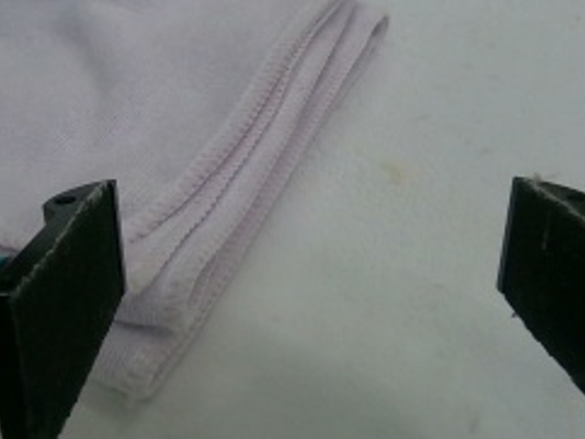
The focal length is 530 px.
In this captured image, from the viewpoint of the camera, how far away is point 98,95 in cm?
17.5

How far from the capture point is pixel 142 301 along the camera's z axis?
0.446 feet

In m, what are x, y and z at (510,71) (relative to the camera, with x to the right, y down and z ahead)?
(0.092, -0.063, 0.227)

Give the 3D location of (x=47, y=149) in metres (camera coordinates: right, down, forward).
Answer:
(-0.079, -0.023, 0.164)

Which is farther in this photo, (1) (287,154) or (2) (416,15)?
(2) (416,15)

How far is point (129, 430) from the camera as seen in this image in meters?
0.127

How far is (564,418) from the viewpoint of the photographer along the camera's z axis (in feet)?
0.449

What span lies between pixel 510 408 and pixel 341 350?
0.044 metres

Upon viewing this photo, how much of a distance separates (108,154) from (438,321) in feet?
0.362

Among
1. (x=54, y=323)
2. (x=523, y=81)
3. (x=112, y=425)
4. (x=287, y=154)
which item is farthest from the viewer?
(x=523, y=81)

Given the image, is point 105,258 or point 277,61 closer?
point 105,258

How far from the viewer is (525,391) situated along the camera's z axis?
0.140 m

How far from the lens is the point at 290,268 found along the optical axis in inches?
6.23

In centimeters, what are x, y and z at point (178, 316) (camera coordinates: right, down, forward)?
(-3.0, 2.5, 13.9)

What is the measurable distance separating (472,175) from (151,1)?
135mm

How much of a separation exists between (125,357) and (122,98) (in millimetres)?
86

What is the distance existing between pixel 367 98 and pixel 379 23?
0.041m

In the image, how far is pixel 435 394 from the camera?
138mm

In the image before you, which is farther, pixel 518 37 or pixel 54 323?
pixel 518 37

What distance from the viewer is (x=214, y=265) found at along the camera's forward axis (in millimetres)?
156

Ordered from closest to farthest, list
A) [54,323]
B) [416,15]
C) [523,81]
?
[54,323], [523,81], [416,15]

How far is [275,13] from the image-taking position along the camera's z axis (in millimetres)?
185

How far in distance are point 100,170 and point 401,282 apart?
9.7cm
